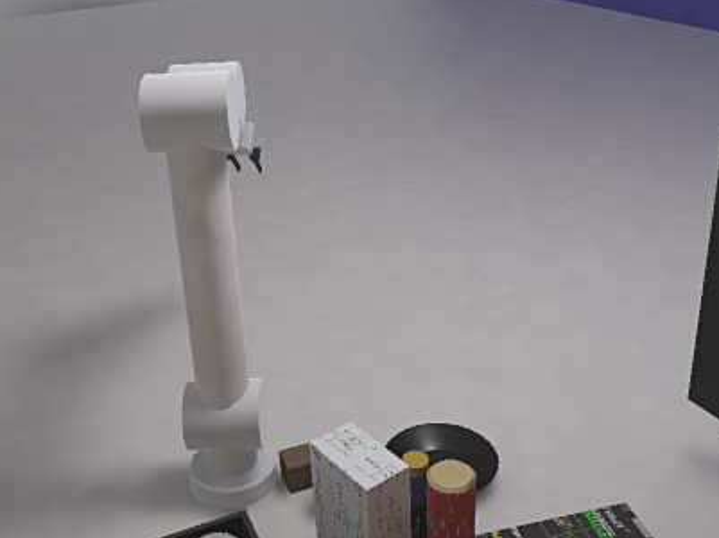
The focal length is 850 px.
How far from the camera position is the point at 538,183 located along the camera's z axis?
2.041m

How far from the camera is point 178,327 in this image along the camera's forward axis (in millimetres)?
1503

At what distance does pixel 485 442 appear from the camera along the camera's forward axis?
3.797 feet

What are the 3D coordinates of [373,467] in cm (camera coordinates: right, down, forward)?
(1.5, 20.8, 90.8)

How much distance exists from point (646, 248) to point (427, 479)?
3.140 ft

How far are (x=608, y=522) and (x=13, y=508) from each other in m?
0.748

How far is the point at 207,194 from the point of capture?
3.073ft

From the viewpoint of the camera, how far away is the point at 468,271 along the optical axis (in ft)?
5.409

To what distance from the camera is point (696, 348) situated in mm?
1089

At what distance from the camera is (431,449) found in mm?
1175

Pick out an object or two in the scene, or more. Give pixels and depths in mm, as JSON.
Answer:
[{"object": "box", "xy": [363, 511], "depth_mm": 897}]

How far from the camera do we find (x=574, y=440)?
118.9cm

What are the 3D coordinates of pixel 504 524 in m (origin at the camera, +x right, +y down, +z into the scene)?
(0.175, 0.309, 1.052)
